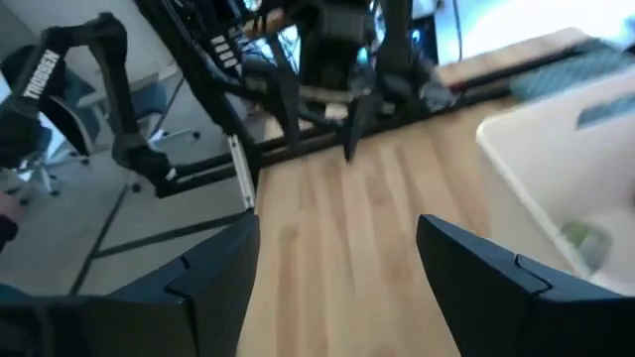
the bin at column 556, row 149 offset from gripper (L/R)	24.1 centimetres to the right.
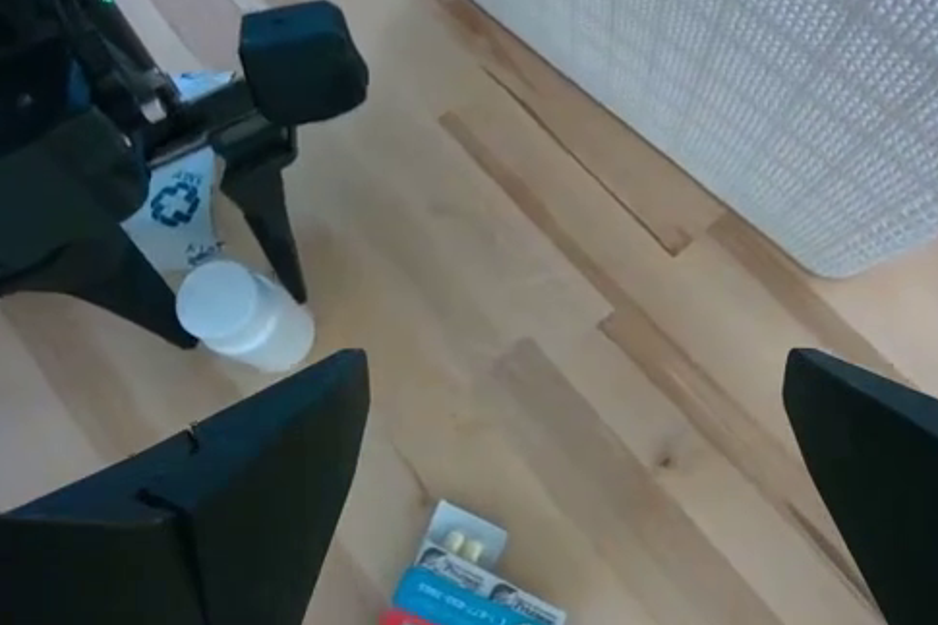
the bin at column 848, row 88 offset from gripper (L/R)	9.6 centimetres to the right.
